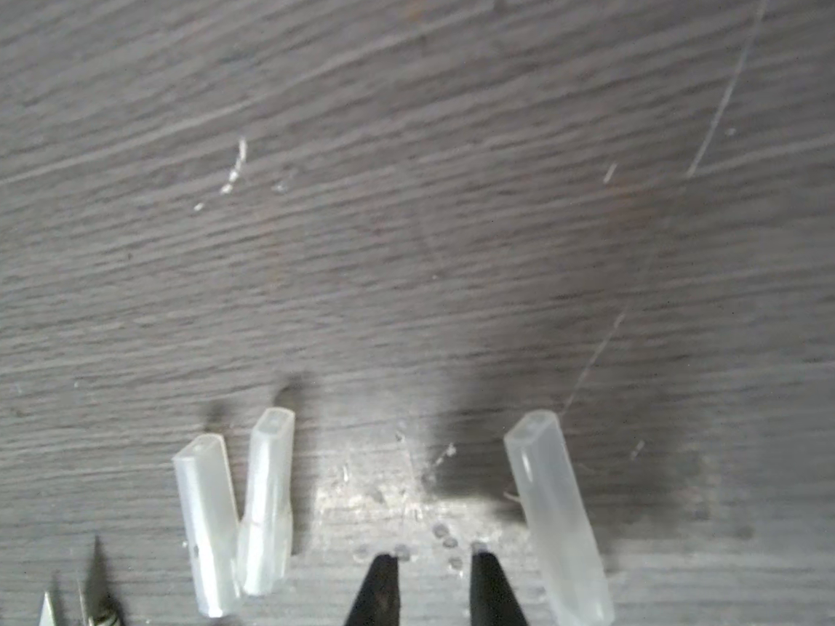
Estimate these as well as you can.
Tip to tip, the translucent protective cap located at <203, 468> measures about 47 mm.
